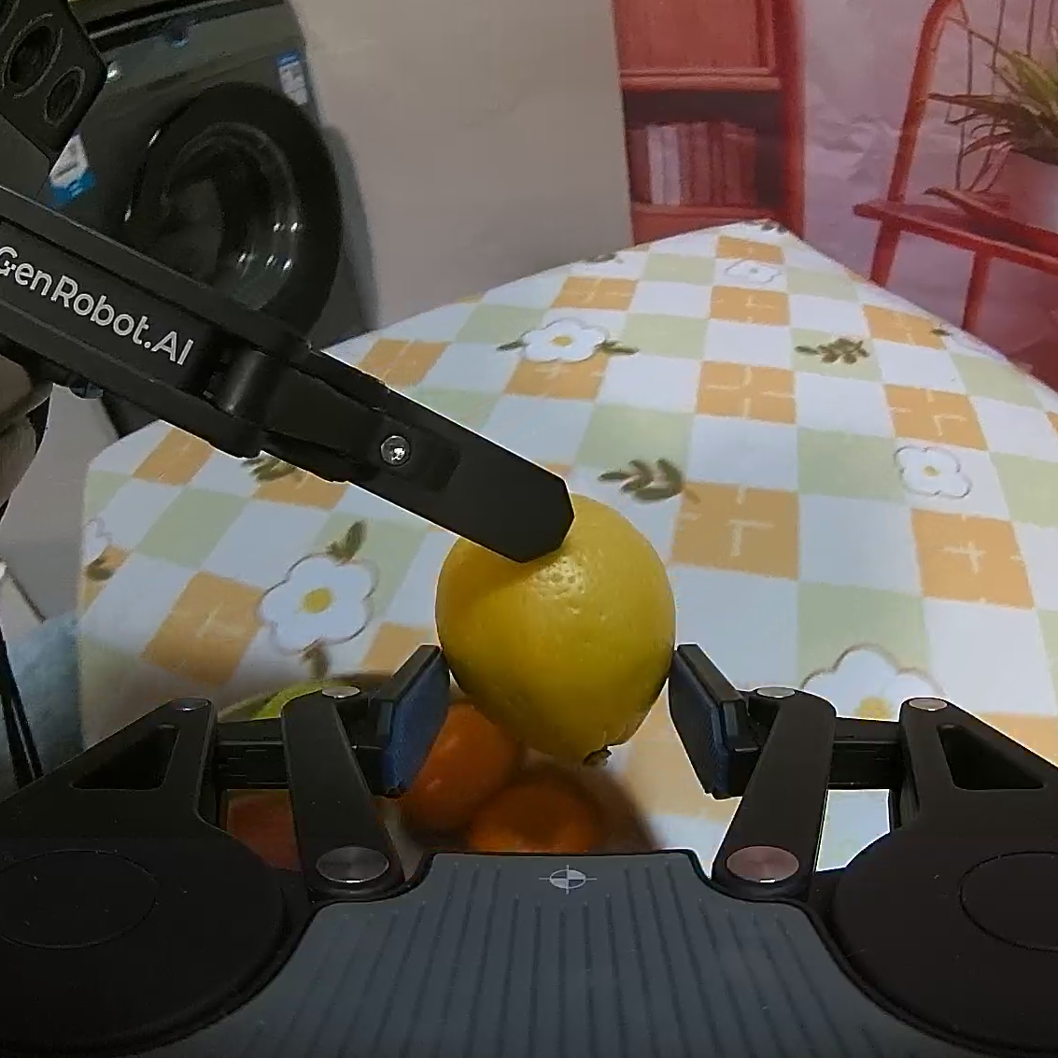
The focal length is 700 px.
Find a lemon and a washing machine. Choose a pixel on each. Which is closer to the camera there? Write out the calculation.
Lemon: pixel (562, 642), depth ≈ 12.7 cm
Washing machine: pixel (204, 153), depth ≈ 91.2 cm
Depths: 12.7 < 91.2
Closer: lemon
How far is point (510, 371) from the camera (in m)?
0.417
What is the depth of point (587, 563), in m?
0.131
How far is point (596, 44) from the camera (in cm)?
92.1
